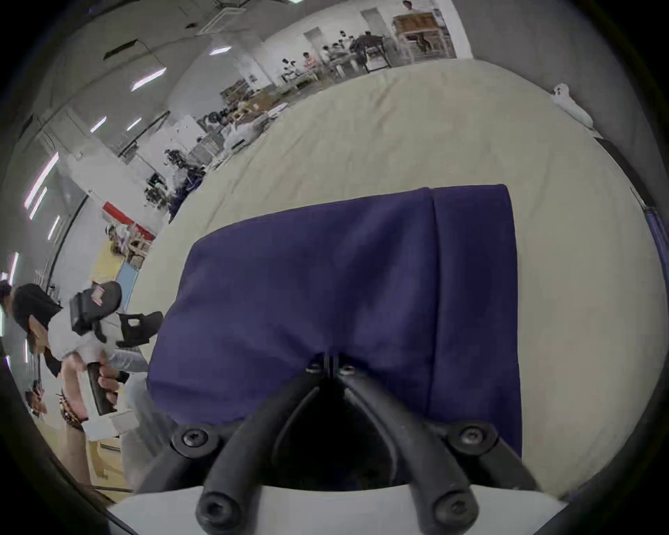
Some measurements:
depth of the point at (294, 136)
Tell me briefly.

The distance between the lens and the point at (294, 136) is 39.9 centimetres.

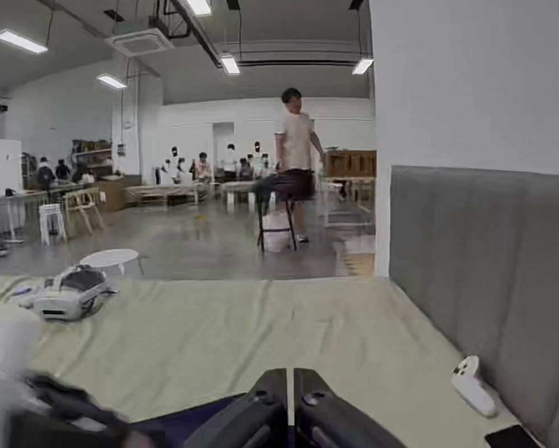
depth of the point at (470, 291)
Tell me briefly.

The distance between the lens and the point at (470, 291) is 53.1 centimetres.

